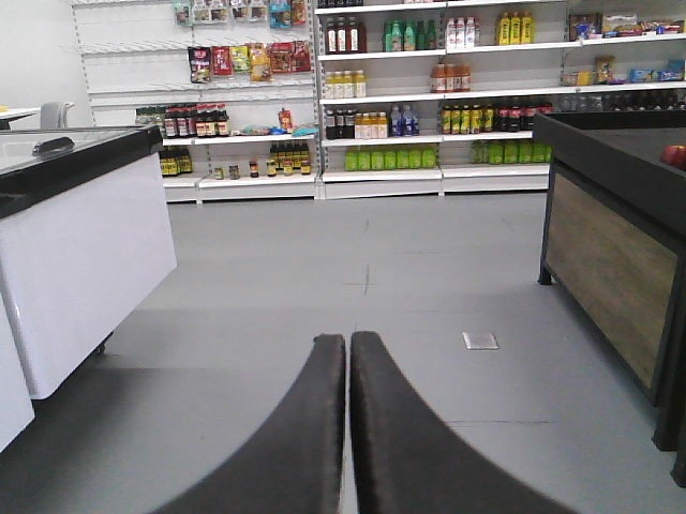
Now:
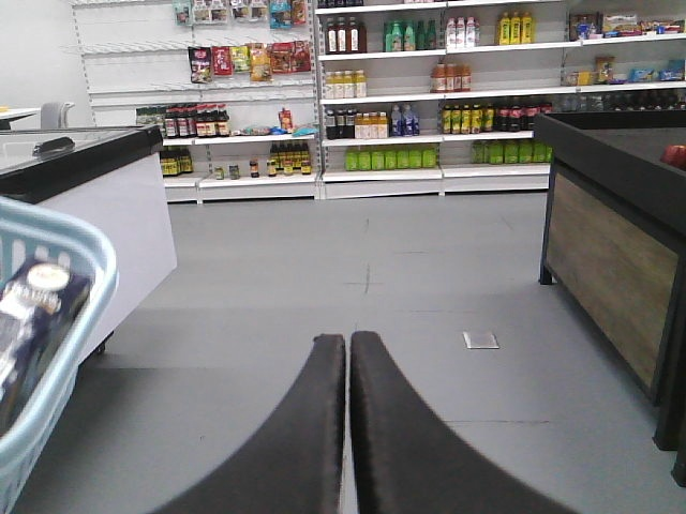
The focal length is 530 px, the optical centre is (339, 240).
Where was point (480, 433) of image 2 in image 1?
[480, 433]
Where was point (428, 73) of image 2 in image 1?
[427, 73]
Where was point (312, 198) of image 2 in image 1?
[312, 198]
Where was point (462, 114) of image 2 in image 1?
[462, 114]
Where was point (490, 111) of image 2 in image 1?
[490, 112]
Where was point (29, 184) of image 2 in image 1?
[28, 185]
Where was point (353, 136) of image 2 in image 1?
[352, 136]
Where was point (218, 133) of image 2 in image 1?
[217, 133]
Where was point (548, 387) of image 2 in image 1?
[547, 387]
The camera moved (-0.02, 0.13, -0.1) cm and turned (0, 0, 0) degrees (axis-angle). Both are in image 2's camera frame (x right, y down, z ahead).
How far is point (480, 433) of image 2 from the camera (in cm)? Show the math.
Same point in image 1: (480, 433)
Lens distortion: small
Corrected for the turn = (480, 433) rotated by (0, 0, 0) degrees = (480, 433)
Shift in x = 480 - 480 = 0 px, too small to triangulate
Depth by eye ≈ 151.4 cm
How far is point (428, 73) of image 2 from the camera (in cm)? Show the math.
Same point in image 1: (427, 73)
Lens distortion: small
Corrected for the turn = (427, 73) rotated by (0, 0, 0) degrees = (427, 73)
Shift in x = 427 - 428 = -1 px, too small to triangulate
Depth by eye ≈ 403.9 cm
